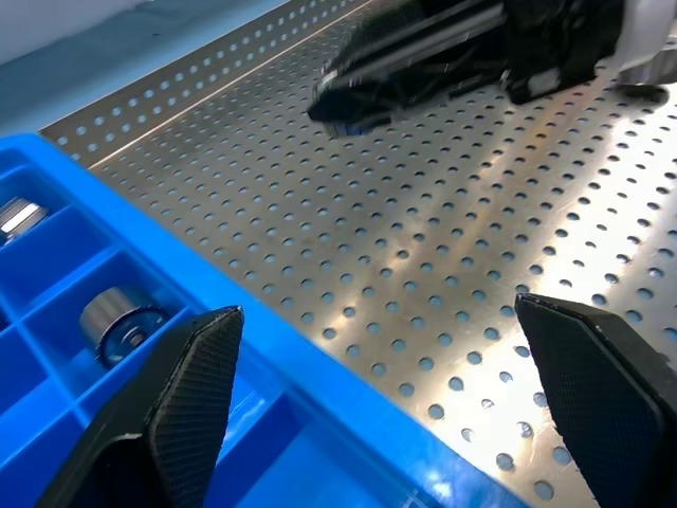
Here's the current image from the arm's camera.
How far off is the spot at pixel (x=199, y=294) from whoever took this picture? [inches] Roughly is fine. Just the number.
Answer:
6
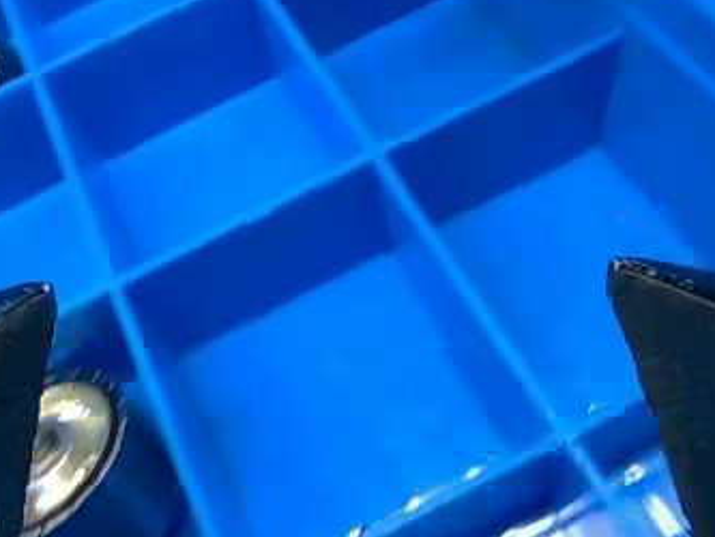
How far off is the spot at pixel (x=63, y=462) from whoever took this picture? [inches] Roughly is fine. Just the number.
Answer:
5
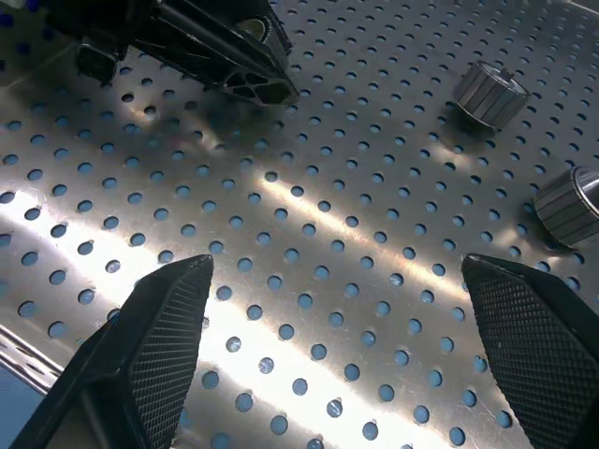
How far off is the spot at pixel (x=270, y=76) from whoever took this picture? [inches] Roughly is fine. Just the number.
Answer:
7
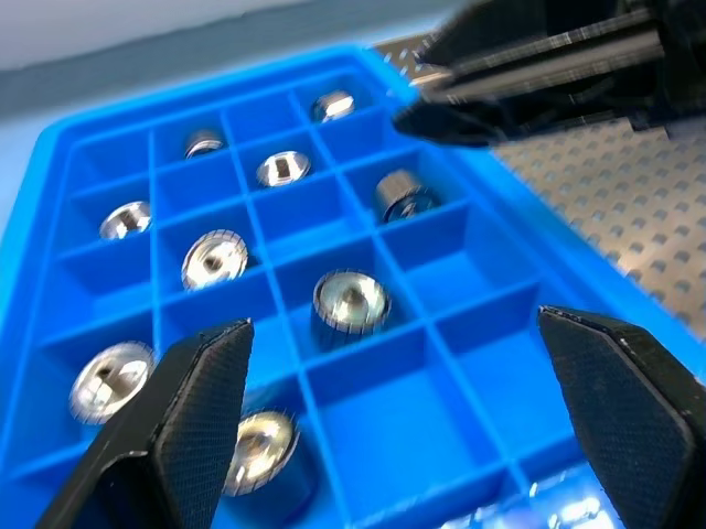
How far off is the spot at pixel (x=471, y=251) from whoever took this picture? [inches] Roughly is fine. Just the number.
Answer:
9
